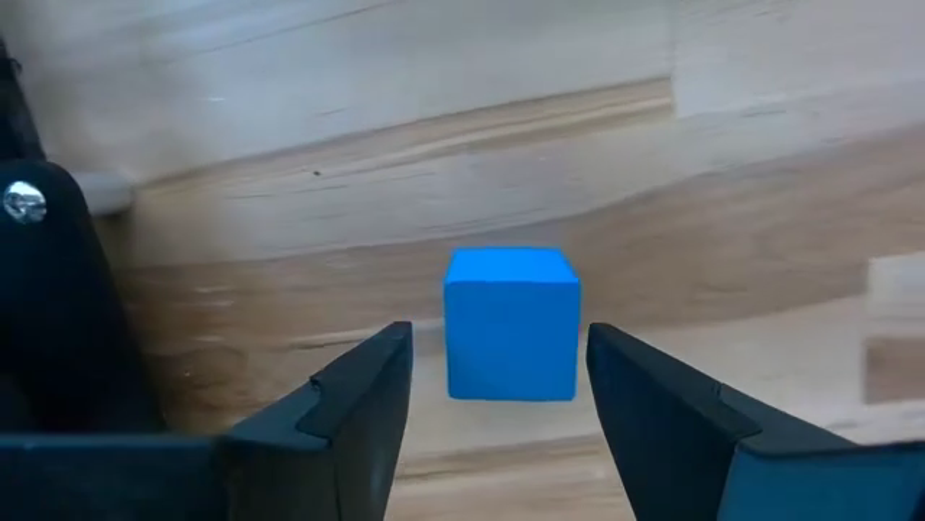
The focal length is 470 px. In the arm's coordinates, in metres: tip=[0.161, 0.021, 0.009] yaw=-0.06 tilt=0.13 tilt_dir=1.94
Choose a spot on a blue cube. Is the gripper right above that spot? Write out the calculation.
Blue cube: at (509, 322)
Going straight down, the gripper lands at: (508, 346)
Offset right in the picture: about 0.000 m
Offset up in the picture: about 0.008 m
Picture right, in the arm's axes = (cos(yaw), sin(yaw)) = (cos(-0.06), sin(-0.06)) = (0.998, -0.060)
Picture up, in the arm's axes = (-sin(yaw), cos(yaw)) = (0.060, 0.998)
Move = offset right * picture right + offset up * picture up = 0.000 * (0.998, -0.060) + 0.008 * (0.060, 0.998) = (0.000, 0.008) m
New position = tip + move = (0.161, 0.021) + (0.000, 0.008) = (0.161, 0.029) m
Distance to move = sqrt(0.000^2 + 0.008^2) = 0.008 m
Lined up (within 0.02 m)? 0.008 < 0.02, so yes
